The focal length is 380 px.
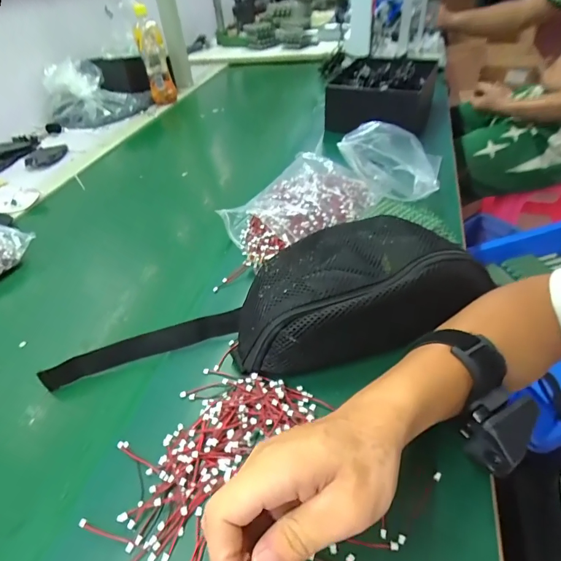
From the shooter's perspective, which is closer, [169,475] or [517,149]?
[169,475]

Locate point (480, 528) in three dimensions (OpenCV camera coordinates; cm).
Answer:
(13.7, 17.0, 26.2)

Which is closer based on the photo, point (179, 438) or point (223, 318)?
point (179, 438)

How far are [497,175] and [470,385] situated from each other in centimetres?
110.4

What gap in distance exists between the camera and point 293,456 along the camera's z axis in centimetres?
19.7

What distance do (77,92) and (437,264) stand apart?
1.048m

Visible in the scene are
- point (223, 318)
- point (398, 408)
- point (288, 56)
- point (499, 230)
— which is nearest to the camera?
point (398, 408)

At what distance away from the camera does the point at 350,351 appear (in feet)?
1.113

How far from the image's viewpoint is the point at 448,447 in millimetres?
294

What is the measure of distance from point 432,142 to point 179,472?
3.309ft

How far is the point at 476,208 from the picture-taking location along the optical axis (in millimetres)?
1282

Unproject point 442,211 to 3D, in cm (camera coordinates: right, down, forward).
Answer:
(50.7, -21.6, 119.4)

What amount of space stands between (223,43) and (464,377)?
178.0 cm

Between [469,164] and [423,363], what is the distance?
107.7 centimetres

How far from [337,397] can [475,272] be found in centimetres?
17.4

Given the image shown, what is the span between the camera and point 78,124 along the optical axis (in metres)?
0.991

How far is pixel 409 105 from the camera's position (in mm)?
870

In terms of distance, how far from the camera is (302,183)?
21.73 inches

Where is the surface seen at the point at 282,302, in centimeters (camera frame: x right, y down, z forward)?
(0.1, 2.0, 34.2)

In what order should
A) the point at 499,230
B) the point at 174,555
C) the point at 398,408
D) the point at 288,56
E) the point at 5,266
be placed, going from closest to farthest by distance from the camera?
the point at 398,408 < the point at 174,555 < the point at 5,266 < the point at 499,230 < the point at 288,56

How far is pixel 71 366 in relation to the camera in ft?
1.232

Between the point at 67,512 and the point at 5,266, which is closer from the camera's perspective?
the point at 67,512

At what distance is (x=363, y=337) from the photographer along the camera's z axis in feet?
1.086
